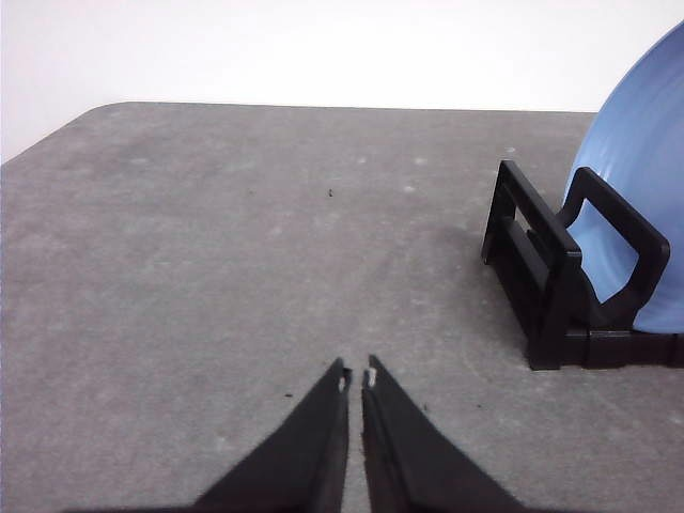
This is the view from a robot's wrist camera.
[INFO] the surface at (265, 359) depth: 0.281 metres.
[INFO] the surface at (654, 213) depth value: 0.317 metres.
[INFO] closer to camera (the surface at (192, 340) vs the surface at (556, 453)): The surface at (556, 453).
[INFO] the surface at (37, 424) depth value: 0.243 metres.
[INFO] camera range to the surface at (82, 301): 0.325 metres.
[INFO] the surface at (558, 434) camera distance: 0.241 metres.
